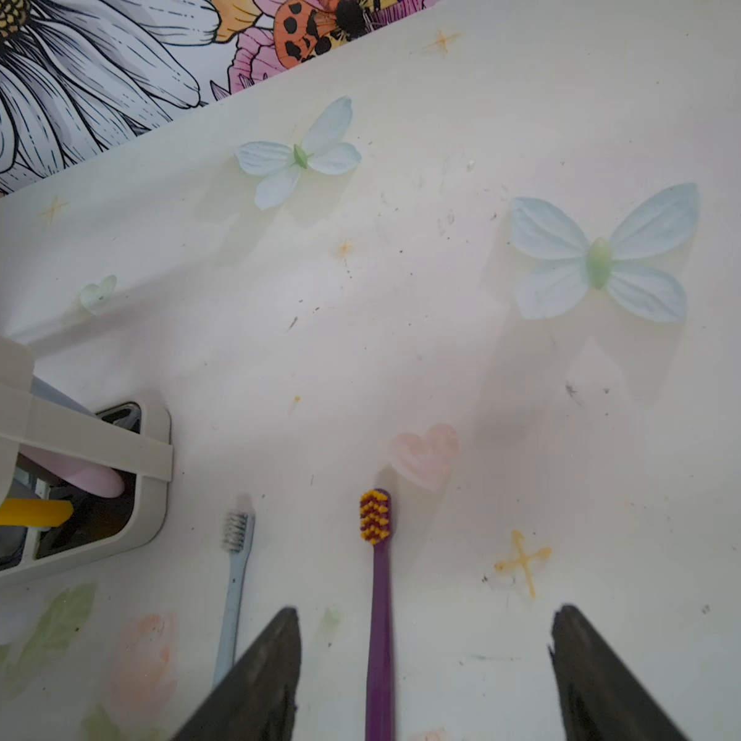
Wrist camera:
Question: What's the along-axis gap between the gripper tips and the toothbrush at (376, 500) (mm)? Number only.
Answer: 96

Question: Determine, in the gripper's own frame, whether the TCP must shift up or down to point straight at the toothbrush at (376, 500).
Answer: down

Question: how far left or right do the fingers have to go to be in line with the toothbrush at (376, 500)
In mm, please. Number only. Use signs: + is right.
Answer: -25

